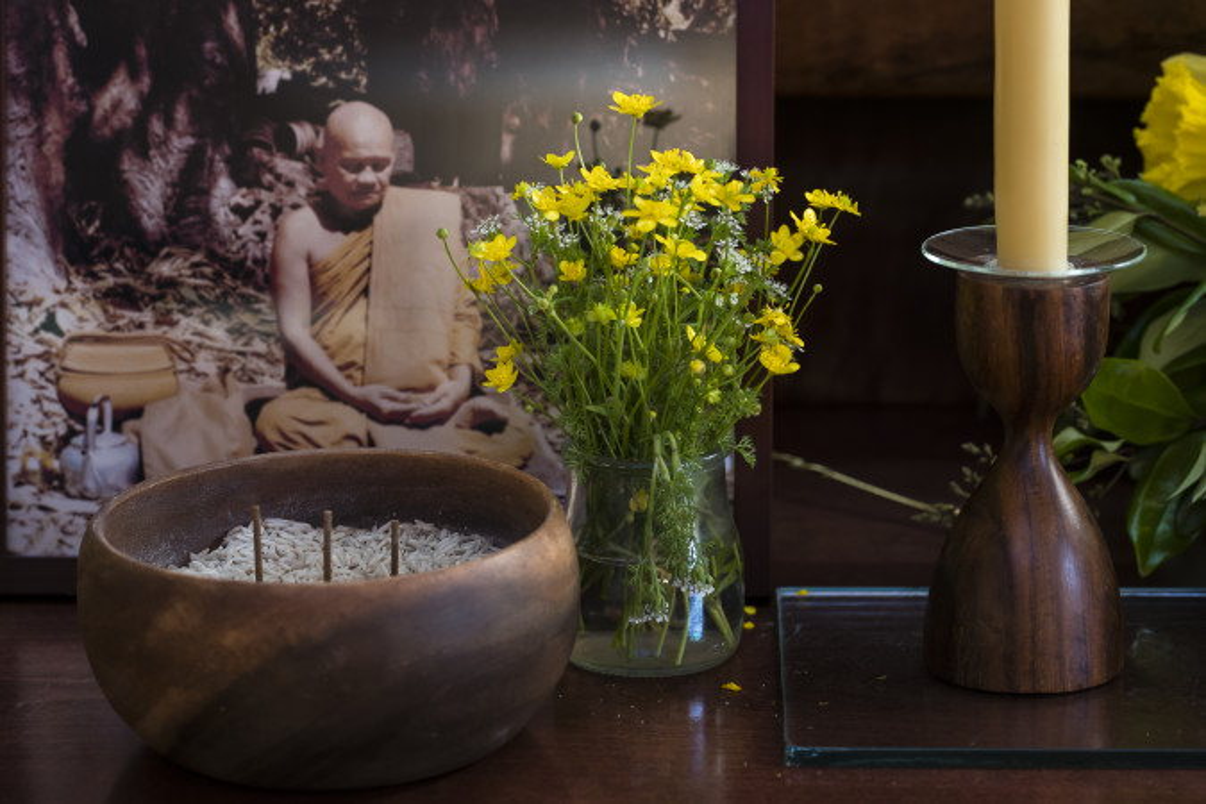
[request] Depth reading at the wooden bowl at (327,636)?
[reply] 0.818 m
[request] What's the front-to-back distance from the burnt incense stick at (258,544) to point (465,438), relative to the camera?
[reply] 0.143 m
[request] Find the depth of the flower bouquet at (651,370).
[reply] 0.942 m
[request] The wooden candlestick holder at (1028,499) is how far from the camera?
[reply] 0.912 m
